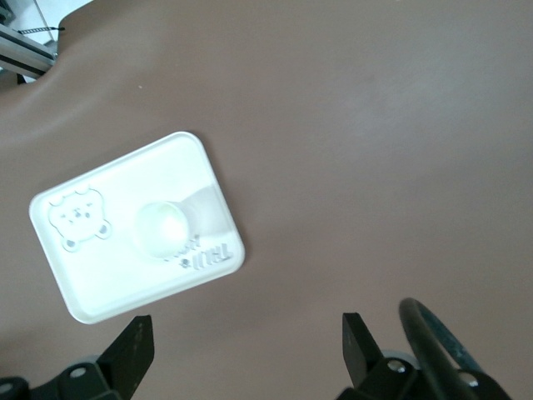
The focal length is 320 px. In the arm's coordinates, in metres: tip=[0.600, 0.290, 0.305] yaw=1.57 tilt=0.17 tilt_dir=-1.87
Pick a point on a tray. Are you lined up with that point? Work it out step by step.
Tray: pixel (92, 284)
Going straight down, the gripper lands at: (293, 228)
Error right in the picture ≈ -0.322 m
Error up in the picture ≈ -0.093 m
Picture right, in the arm's axes = (cos(yaw), sin(yaw)) = (cos(1.57), sin(1.57)) = (0.001, 1.000)
Picture up, in the arm's axes = (-sin(yaw), cos(yaw)) = (-1.000, 0.001)
Move = error right × picture right + error up × picture up = -0.322 × (0.001, 1.000) + (-0.093) × (-1.000, 0.001) = (0.093, -0.322) m
Goal = tip + move = (0.600, 0.290) + (0.093, -0.322) = (0.693, -0.032) m
Length of the move = √(0.093² + (-0.322)²) = 0.335 m
Lined up (within 0.02 m)? 0.335 ≥ 0.02, so no
